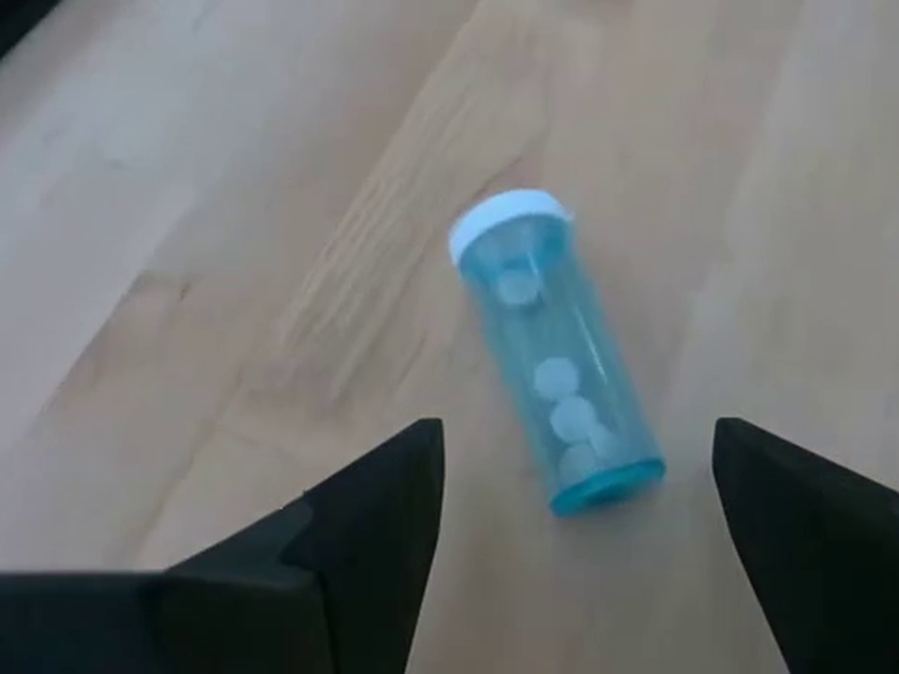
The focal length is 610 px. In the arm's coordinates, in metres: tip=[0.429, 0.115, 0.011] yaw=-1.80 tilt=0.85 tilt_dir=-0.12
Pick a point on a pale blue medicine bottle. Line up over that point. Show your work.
Pale blue medicine bottle: at (557, 395)
Going straight down, the gripper lands at: (583, 448)
Gap right in the image ≈ -0.004 m
Gap up in the image ≈ 0.010 m
Image right, in the arm's axes = (cos(yaw), sin(yaw)) = (cos(-1.80), sin(-1.80)) = (-0.227, -0.974)
Image up, in the arm's axes = (-sin(yaw), cos(yaw)) = (0.974, -0.227)
Move = gap right · image right + gap up · image up = -0.004 · (-0.227, -0.974) + 0.010 · (0.974, -0.227) = (0.011, 0.002) m
New position = tip + move = (0.429, 0.115) + (0.011, 0.002) = (0.440, 0.117) m
Length of the move = √(0.011² + 0.002²) = 0.011 m
Already lined up (within 0.02 m)? 0.011 < 0.02, so yes
